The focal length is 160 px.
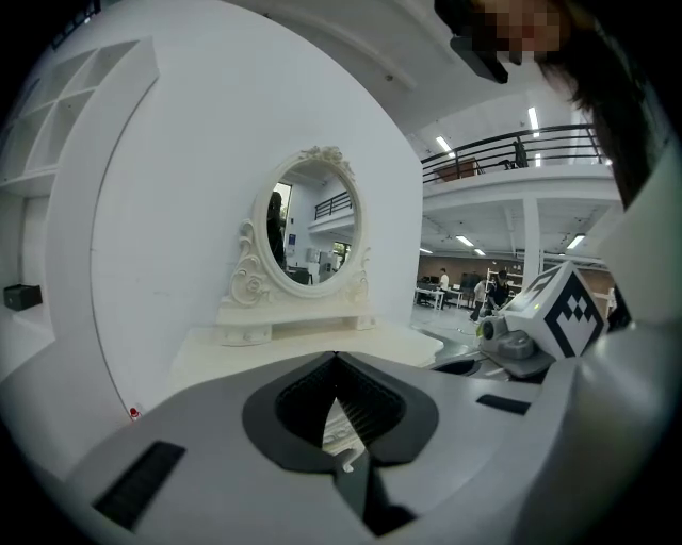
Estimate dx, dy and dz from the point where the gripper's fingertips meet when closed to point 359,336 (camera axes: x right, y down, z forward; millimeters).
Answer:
(79, 223, 551)

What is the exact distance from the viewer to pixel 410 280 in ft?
3.816

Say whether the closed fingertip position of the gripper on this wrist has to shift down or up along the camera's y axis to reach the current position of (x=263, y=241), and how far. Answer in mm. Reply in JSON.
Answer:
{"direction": "up", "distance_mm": 171}

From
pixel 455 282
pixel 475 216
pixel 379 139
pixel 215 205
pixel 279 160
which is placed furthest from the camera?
pixel 455 282

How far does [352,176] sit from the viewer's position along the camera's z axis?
726 millimetres

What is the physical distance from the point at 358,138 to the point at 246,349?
1.166m

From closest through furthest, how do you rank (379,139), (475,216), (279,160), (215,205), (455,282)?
1. (215,205)
2. (279,160)
3. (379,139)
4. (475,216)
5. (455,282)

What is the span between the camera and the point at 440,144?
3595 millimetres

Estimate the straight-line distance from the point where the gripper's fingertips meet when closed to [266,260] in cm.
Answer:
54.8

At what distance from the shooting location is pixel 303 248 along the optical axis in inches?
27.30

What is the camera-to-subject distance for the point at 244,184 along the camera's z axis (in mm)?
540

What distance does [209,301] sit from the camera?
20.39 inches

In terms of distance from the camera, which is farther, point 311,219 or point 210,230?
point 311,219

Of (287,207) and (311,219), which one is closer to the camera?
(287,207)

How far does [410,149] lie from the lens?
42.78 inches

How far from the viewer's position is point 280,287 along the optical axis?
2.038ft

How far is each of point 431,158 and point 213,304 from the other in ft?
13.703

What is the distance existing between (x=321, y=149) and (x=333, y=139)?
17.1 centimetres

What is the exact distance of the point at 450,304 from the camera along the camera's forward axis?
5806mm

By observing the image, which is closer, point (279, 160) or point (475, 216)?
point (279, 160)

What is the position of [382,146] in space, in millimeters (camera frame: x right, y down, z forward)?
(284, -846, 889)

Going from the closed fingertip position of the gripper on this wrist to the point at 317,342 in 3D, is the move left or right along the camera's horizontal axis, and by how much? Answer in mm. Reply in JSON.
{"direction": "left", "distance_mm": 92}

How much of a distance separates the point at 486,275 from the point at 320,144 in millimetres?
7121

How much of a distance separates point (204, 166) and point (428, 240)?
5438 millimetres

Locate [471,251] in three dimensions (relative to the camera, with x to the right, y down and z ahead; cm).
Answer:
(496.0, -80.2, 501.7)

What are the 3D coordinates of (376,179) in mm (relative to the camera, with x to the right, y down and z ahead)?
(225, -567, 877)

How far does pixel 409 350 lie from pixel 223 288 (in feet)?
2.526
